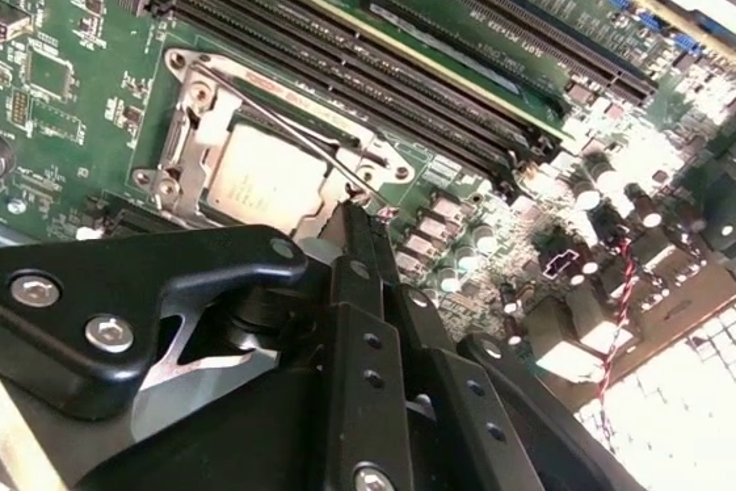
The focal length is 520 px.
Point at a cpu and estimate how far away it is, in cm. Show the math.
Pixel: (266, 179)
Edges: (221, 161), (319, 207)
Size in the image = √((319 - 221)² + (207 - 161)²) = 108 px
Real size ≈ 4.3 cm
Depth = focal length × real size / size in the image = 520 × 4.3 / 108 = 20.7 cm
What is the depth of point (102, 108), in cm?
20.5
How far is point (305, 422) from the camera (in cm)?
7.7
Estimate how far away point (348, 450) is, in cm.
6.6
